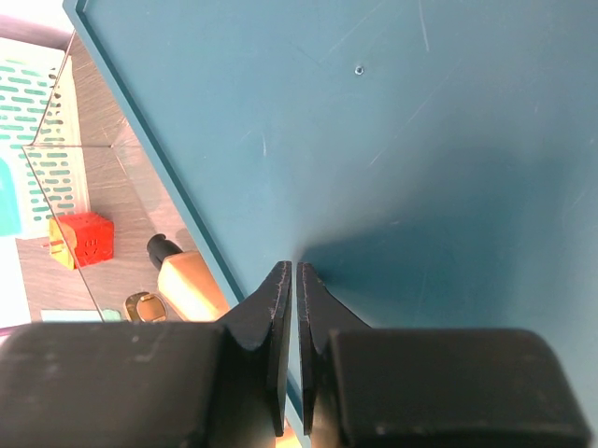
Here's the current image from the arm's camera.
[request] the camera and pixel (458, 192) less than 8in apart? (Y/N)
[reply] Y
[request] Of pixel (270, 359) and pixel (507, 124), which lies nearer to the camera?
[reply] pixel (270, 359)
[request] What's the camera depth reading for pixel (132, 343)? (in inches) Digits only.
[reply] 1.3
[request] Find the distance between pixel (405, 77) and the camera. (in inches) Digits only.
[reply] 4.6
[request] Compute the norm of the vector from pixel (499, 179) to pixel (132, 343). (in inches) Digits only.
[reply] 4.2
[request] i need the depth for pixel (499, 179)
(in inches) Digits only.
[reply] 4.2
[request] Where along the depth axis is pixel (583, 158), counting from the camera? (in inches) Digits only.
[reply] 3.8
